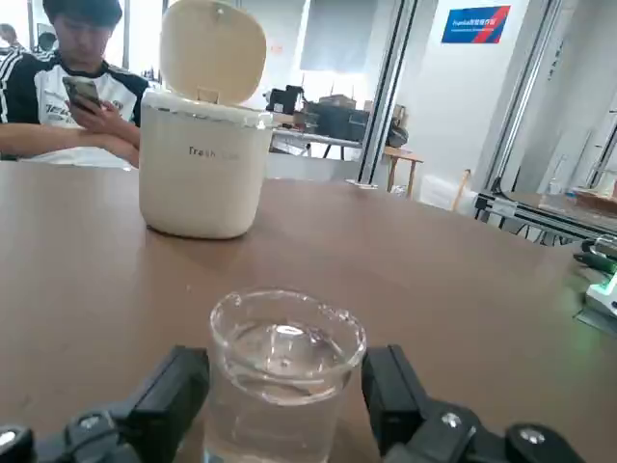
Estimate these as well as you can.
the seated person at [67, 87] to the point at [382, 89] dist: 3 feet
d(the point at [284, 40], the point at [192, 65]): 19 feet
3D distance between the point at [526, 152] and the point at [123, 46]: 17 feet
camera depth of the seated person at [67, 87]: 3 feet
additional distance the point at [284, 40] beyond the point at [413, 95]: 5 feet
